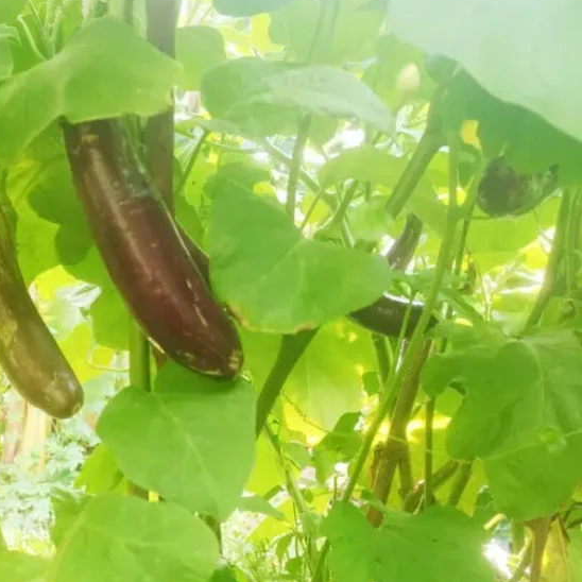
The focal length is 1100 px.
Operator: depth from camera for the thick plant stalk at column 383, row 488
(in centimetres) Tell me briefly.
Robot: Somewhere near 107.6 cm.
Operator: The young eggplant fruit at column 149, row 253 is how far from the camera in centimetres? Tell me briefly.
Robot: Around 79.8 cm.
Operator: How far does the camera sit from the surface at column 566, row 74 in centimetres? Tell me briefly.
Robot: Roughly 65.9 cm from the viewpoint.
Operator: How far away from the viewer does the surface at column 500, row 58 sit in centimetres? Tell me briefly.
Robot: I'd estimate 66.9 cm.
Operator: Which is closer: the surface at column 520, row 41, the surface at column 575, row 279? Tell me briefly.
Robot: The surface at column 520, row 41 is nearer.
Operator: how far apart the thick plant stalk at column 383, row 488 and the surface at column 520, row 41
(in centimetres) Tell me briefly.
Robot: Around 50.5 cm.
